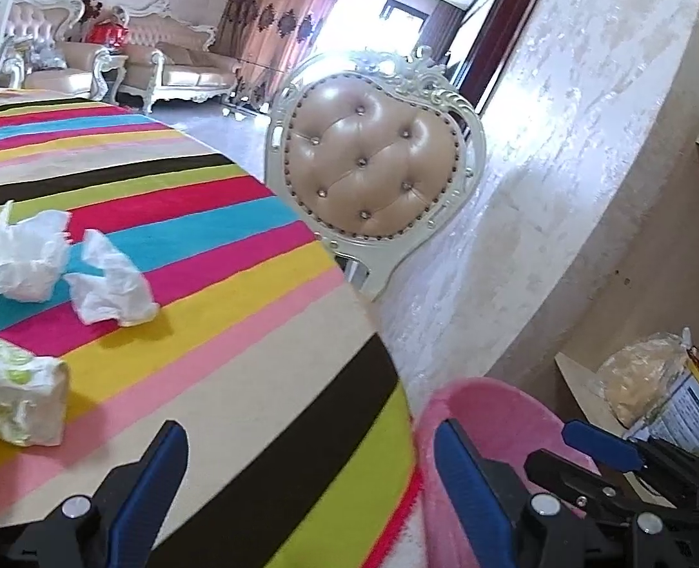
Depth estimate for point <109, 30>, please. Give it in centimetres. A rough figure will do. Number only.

247

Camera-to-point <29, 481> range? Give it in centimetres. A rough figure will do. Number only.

13

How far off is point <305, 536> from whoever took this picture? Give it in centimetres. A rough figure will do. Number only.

18

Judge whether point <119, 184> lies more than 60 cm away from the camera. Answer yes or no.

No.

